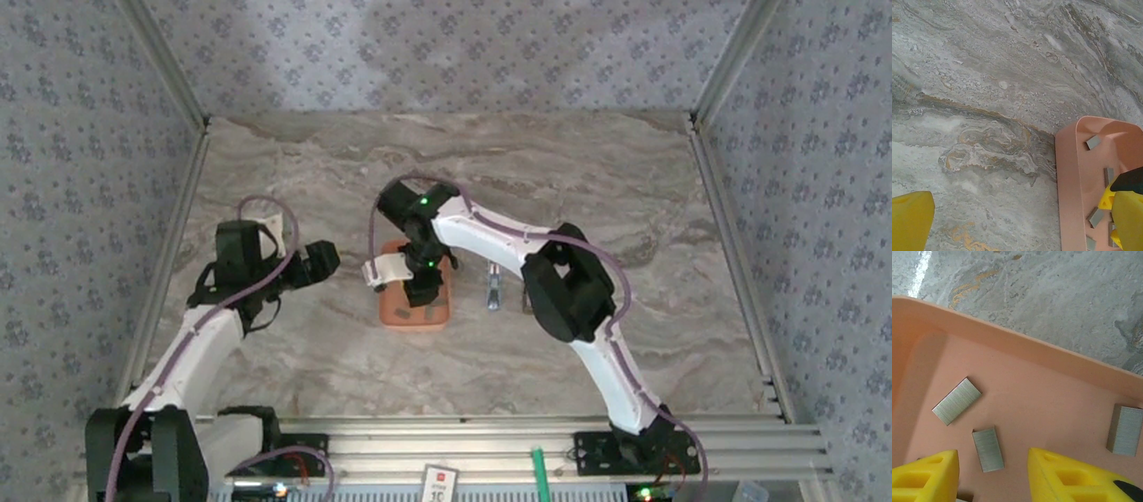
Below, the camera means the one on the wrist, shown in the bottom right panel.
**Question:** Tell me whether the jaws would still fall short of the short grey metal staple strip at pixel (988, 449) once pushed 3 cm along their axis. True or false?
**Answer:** false

